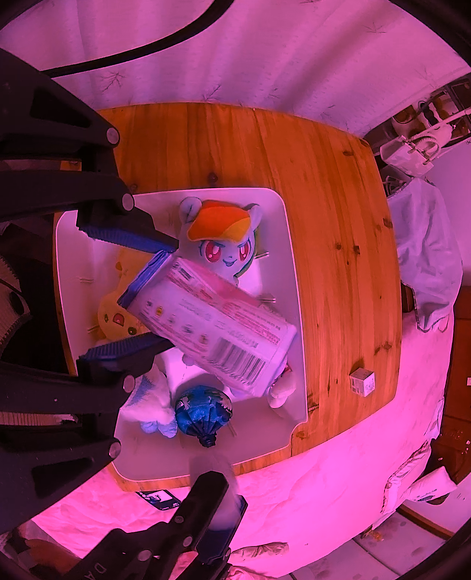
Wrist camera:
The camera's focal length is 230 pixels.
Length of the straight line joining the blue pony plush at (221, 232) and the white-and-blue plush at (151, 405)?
19.6 centimeters
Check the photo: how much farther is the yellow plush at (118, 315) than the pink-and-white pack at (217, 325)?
11.6 centimeters
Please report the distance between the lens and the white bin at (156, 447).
24.4 centimeters
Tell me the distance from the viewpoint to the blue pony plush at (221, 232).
21.6 centimeters
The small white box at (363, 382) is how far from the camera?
33.8 centimeters
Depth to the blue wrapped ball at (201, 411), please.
25.2 centimeters
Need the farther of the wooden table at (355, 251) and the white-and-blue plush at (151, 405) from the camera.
The wooden table
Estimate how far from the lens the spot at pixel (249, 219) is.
23.6 centimeters
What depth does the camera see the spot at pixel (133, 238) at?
8.3 centimeters
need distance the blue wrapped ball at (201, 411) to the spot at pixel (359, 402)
34.0 centimeters
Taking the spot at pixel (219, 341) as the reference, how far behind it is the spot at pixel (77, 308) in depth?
10.5 centimeters
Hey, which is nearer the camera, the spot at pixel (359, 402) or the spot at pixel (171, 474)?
The spot at pixel (171, 474)
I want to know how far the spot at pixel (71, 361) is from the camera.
23.7 centimeters
